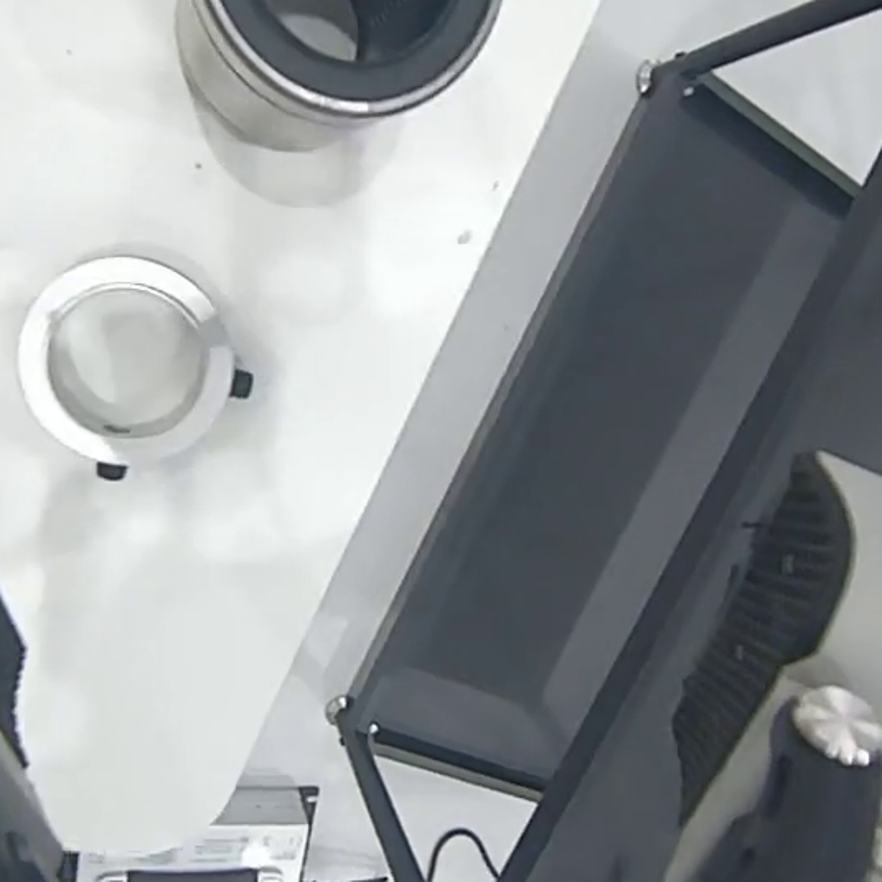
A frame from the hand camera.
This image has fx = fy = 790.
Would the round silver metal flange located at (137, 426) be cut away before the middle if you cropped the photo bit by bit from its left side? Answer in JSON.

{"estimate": "yes"}

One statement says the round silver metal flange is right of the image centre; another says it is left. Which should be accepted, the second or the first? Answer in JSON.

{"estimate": "the second"}

